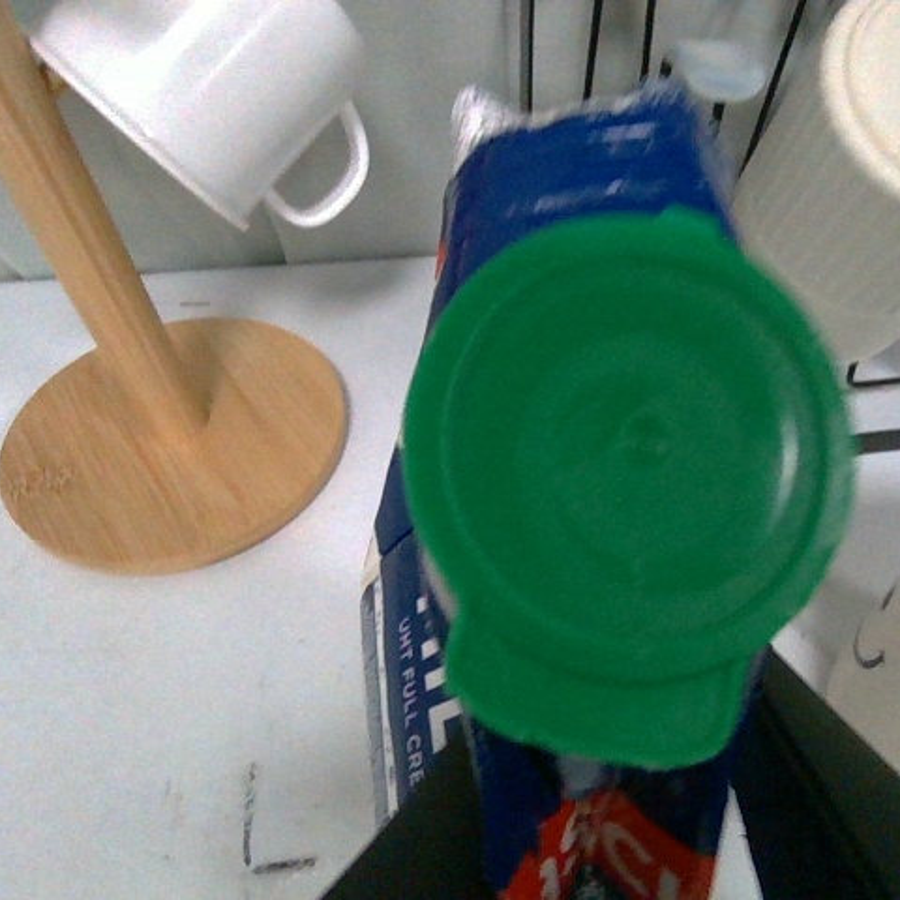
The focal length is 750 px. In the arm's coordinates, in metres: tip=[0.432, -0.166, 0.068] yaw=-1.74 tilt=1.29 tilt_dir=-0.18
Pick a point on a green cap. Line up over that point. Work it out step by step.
Green cap: at (627, 441)
Going straight down, the gripper lands at: (620, 619)
Error right in the image: about -0.007 m
Error up in the image: about -0.013 m, after correcting for the viewing angle (in raw pixels, the point is above the landing spot)
Image right, in the arm's axes = (cos(yaw), sin(yaw)) = (cos(-1.74), sin(-1.74)) = (-0.168, -0.986)
Image up, in the arm's axes = (-sin(yaw), cos(yaw)) = (0.986, -0.168)
Move = error right * image right + error up * image up = -0.007 * (-0.168, -0.986) + (-0.013) * (0.986, -0.168) = (-0.012, 0.009) m
Target = tip + move = (0.432, -0.166) + (-0.012, 0.009) = (0.420, -0.157) m
Length of the move = sqrt((-0.012)^2 + 0.009^2) = 0.015 m
Lined up before moving (within 0.02 m)? 0.015 < 0.02, so yes
